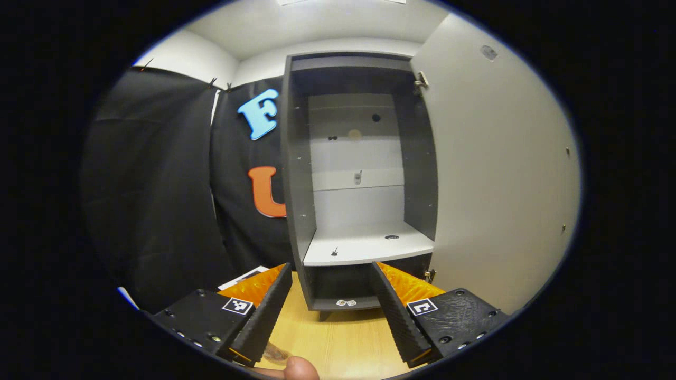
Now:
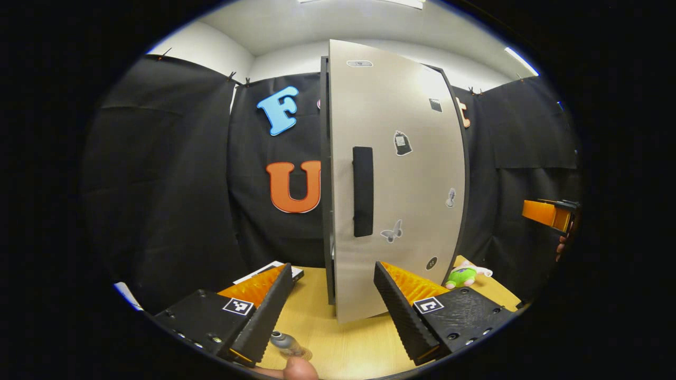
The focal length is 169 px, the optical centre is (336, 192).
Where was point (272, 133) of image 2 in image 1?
[253, 137]
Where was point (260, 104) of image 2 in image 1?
[240, 109]
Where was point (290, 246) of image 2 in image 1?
[275, 250]
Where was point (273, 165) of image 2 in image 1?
[255, 170]
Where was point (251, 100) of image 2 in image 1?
[232, 105]
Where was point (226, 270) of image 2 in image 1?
[215, 275]
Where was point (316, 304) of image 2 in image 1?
[301, 307]
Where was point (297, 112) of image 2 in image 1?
[276, 115]
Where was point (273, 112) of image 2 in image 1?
[253, 116]
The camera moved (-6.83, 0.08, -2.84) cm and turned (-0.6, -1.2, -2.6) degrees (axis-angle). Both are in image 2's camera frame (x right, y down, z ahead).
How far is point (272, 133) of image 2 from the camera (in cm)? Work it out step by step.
Match in image 1: (253, 137)
Lens distortion: too large to triangulate
Estimated depth ≈ 83.0 cm
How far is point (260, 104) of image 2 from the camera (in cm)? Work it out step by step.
Match in image 1: (240, 109)
Lens distortion: too large to triangulate
Estimated depth ≈ 80.0 cm
